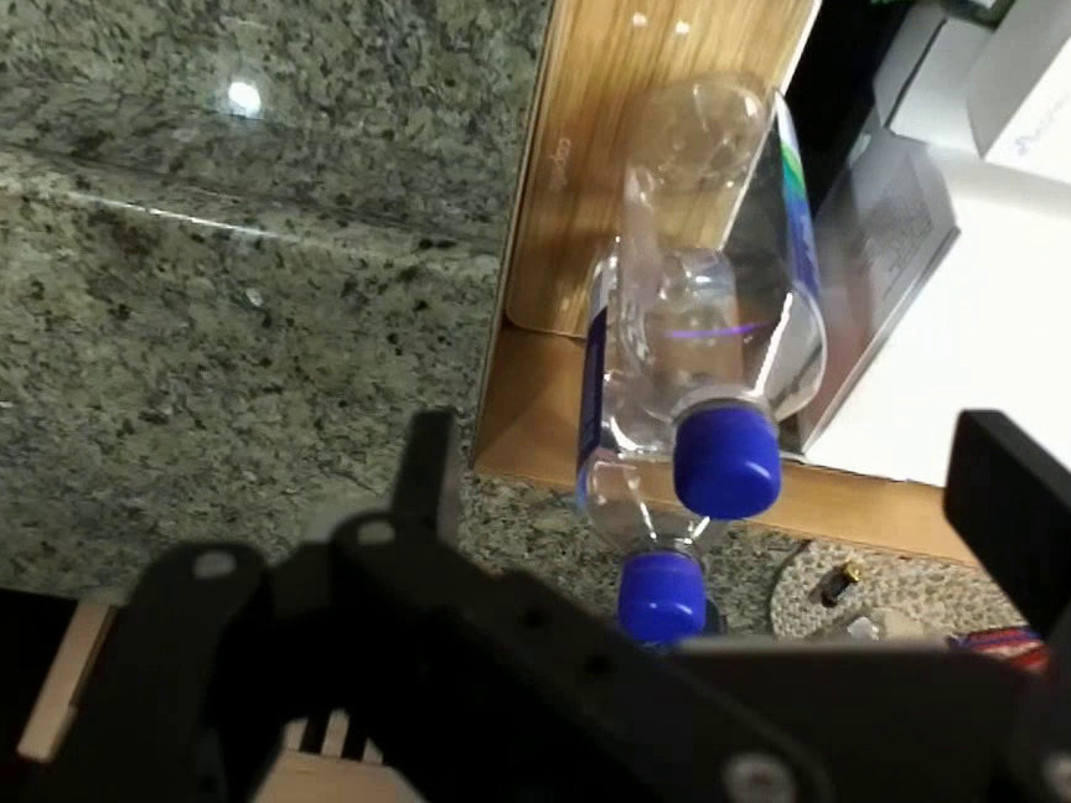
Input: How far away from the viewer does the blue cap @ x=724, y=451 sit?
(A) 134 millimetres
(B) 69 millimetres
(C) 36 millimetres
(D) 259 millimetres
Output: D
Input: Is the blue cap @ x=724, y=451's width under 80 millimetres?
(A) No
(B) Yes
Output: B
